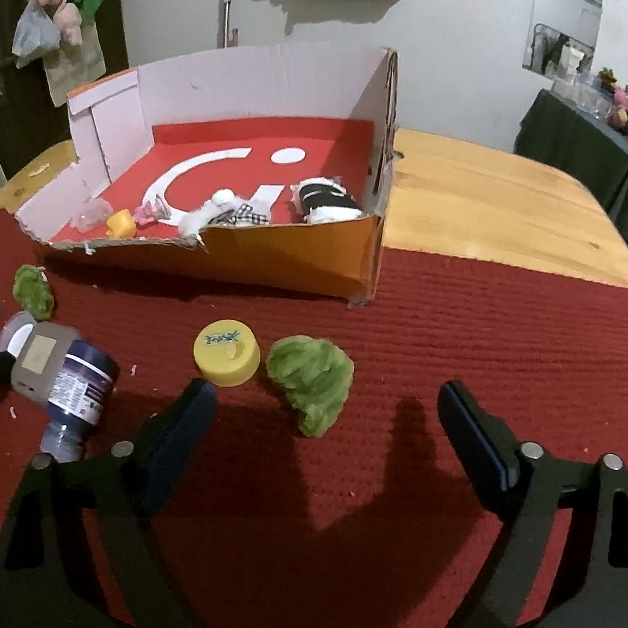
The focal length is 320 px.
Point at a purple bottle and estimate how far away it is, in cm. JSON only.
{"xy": [79, 386], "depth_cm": 10.6}
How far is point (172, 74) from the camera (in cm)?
25.6
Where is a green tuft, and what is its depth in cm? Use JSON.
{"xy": [312, 376], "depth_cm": 11.5}
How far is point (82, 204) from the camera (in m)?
0.235
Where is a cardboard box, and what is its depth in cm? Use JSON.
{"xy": [276, 257], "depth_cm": 13.7}
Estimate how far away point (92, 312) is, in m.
0.161
